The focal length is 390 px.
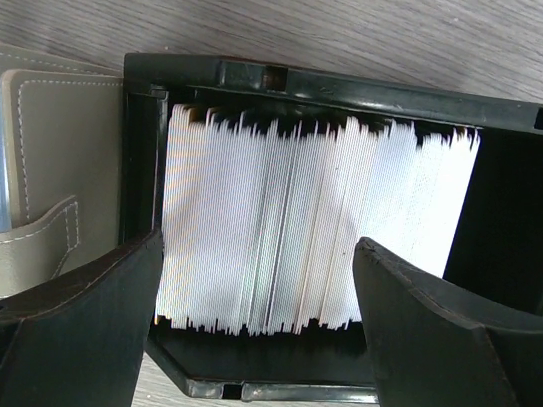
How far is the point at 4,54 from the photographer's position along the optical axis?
0.429ft

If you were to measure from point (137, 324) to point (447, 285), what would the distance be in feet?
0.294

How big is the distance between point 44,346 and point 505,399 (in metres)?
0.078

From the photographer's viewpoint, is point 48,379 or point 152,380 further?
point 152,380

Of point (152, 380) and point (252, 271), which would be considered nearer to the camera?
point (252, 271)

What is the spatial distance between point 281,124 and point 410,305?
7.5 cm

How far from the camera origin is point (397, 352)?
10.2cm

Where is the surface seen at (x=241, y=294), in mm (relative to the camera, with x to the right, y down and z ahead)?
(-12, 36, 156)

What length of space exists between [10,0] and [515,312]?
218 millimetres

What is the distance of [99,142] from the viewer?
0.148 metres

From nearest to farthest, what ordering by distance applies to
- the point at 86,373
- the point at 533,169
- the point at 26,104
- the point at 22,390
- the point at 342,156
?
the point at 22,390, the point at 86,373, the point at 26,104, the point at 342,156, the point at 533,169

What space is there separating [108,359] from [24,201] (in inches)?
2.12

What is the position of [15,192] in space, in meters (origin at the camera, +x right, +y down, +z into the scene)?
(-0.074, -0.003, 0.111)

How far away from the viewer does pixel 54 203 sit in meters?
0.127

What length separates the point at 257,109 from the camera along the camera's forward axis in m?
0.140

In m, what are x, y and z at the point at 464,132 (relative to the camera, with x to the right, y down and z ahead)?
(0.070, -0.026, 0.142)

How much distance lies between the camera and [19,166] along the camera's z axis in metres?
0.111

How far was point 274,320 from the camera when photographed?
0.531 ft

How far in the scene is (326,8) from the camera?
0.597 feet

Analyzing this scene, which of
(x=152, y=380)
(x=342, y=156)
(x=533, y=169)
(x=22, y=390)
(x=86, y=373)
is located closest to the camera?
(x=22, y=390)

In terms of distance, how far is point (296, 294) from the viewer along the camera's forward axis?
159mm

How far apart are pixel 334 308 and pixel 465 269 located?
0.074 meters

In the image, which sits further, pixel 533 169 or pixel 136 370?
pixel 533 169
